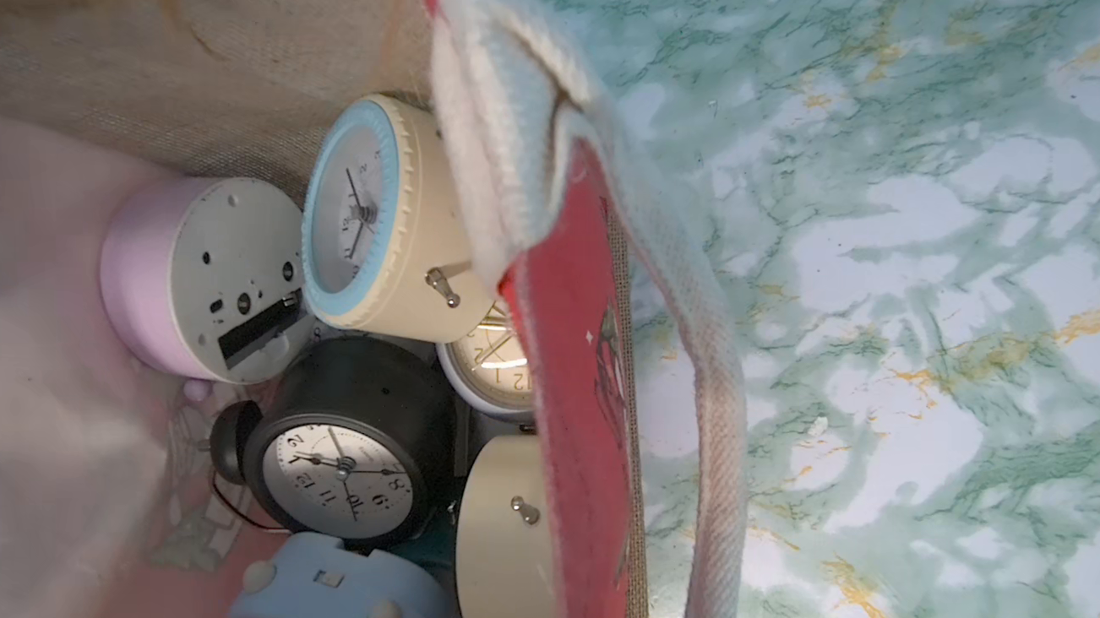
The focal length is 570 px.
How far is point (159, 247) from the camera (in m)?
0.211
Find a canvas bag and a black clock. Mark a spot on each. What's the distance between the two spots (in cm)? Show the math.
Canvas bag: at (135, 13), depth ≈ 13.1 cm
Black clock: at (343, 459), depth ≈ 23.9 cm
Difference across the image ≈ 11.6 cm
Depth difference = 23.9 - 13.1 = 10.8 cm
Straight-line distance = sqrt(difference across the image^2 + depth difference^2) = sqrt(11.6^2 + 10.8^2) = 15.8 cm
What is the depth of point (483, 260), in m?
0.091
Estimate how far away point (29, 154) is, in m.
0.187
